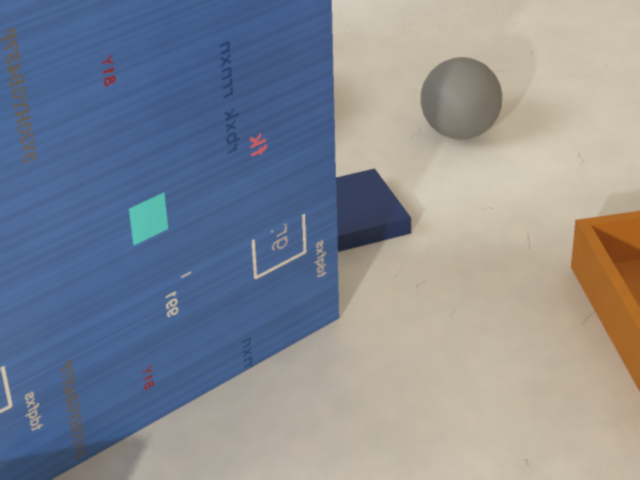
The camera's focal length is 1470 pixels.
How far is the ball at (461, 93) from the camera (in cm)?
75.3
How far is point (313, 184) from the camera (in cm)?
60.4
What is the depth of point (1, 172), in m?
0.496
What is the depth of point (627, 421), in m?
0.601
